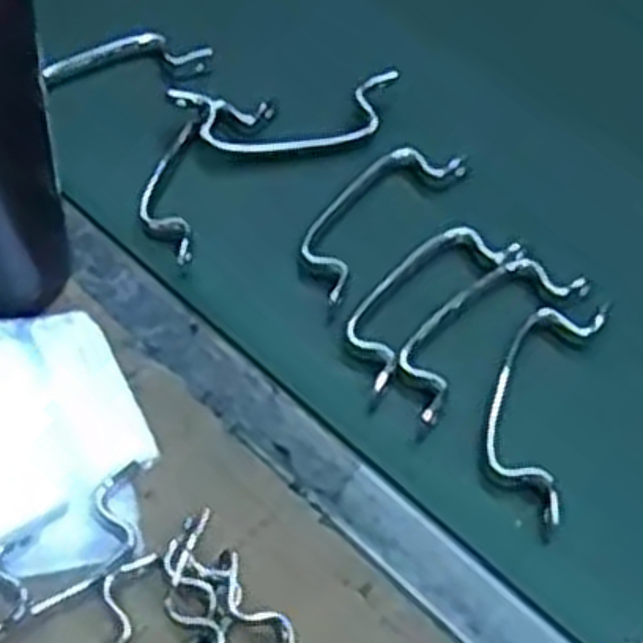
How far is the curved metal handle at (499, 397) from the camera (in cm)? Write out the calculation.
Opposite edges: (596, 311), (545, 538)
True span ≈ 10.8 cm
Span in pixels = sqrt((596 - 545)^2 + (538 - 311)^2) = 233 px
Focal length ≈ 1150 px
Depth = focal length * true span / span in pixels = 1150 * 10.8 / 233 = 53.3 cm
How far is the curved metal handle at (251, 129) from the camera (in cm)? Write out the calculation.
Opposite edges: (166, 99), (399, 80)
True span ≈ 12.9 cm
Span in pixels = sqrt((399 - 166)^2 + (99 - 80)^2) = 234 px
Depth = focal length * true span / span in pixels = 1150 * 12.9 / 234 = 63.4 cm
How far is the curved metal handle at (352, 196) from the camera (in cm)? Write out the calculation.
Opposite edges: (463, 160), (326, 301)
True span ≈ 10.3 cm
Span in pixels = sqrt((463 - 326)^2 + (301 - 160)^2) = 197 px
Depth = focal length * true span / span in pixels = 1150 * 10.3 / 197 = 60.1 cm
